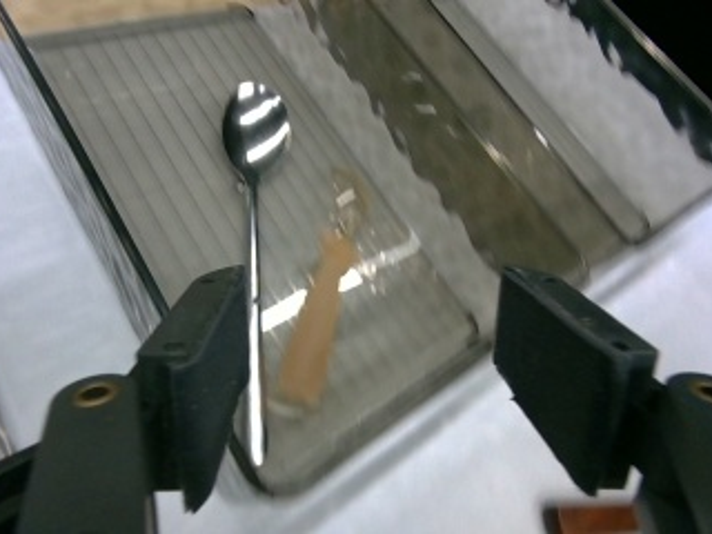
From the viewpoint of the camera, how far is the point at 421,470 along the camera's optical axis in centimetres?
21.5

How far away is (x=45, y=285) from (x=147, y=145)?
86 mm

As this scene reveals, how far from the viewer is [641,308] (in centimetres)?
31.1

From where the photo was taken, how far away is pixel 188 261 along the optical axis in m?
0.219

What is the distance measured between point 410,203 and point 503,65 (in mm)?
181

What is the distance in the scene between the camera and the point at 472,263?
0.277m

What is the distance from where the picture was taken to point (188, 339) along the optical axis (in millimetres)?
72

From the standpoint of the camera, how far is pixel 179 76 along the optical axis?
26.7 cm

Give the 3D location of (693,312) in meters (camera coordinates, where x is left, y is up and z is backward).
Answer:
(-0.222, -0.030, -0.326)

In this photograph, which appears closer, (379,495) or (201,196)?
(379,495)

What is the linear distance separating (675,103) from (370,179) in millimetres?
204

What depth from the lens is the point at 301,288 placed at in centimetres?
23.2

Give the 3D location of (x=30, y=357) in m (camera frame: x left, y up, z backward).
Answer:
(0.126, -0.035, -0.180)

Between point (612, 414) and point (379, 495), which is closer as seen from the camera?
point (612, 414)

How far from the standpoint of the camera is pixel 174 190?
233mm

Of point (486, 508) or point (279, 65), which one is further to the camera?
point (279, 65)

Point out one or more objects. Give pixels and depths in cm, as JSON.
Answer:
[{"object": "shiny spoon", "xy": [254, 223], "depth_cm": 23.9}, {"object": "light wooden handle", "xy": [314, 334], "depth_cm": 22.3}]

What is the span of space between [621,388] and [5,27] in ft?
0.671
